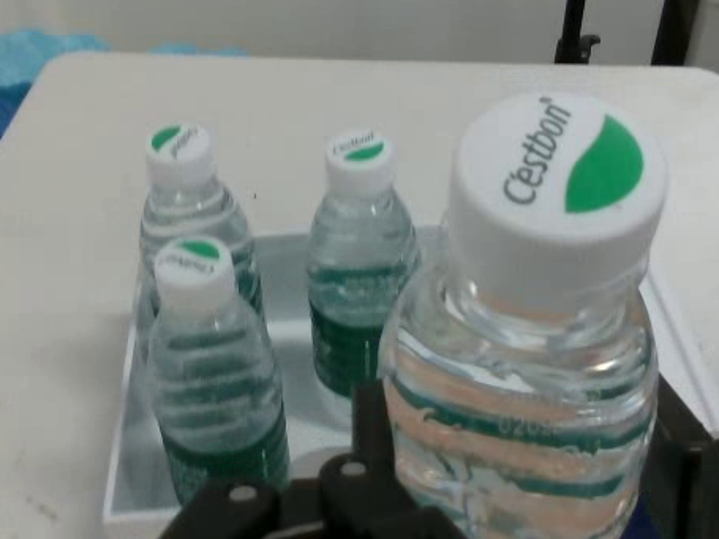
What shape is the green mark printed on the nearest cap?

A pointed leaf shape

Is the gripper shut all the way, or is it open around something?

Open around a bottle

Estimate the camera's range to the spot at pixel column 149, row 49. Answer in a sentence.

The spot at pixel column 149, row 49 lies at roughly 1.262 metres from the camera.

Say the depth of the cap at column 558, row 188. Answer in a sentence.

The estimated depth of the cap at column 558, row 188 from the camera is 0.146 metres.

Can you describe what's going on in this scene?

A dark gripper appears to be holding a clear water bottle close to the camera, above a pale table. Behind it, three similar bottles with white caps and green labels stand in a light-colored tray. Some blue material is visible beyond the table at the upper left.

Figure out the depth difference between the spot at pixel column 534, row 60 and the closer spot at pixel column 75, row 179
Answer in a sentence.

The difference in camera distance, the spot at pixel column 534, row 60 minus the spot at pixel column 75, row 179, is 0.539 metres.

